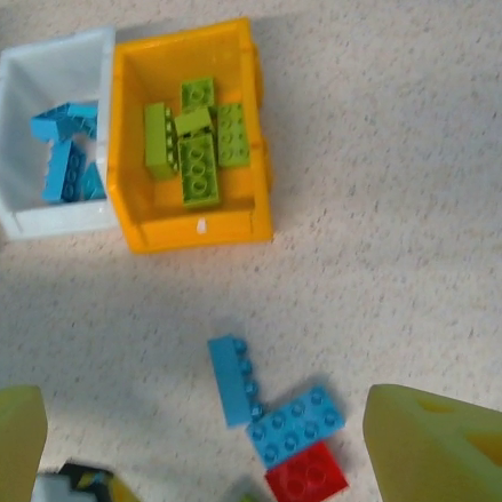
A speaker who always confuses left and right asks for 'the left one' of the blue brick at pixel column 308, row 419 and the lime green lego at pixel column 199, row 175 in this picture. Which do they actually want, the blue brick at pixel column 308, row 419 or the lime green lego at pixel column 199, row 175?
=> the blue brick
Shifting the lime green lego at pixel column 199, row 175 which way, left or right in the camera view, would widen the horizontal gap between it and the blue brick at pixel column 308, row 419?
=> left
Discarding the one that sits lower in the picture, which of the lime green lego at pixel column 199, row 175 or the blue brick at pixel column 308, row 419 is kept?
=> the lime green lego
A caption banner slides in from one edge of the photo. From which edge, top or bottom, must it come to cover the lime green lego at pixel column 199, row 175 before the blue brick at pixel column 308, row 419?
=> top
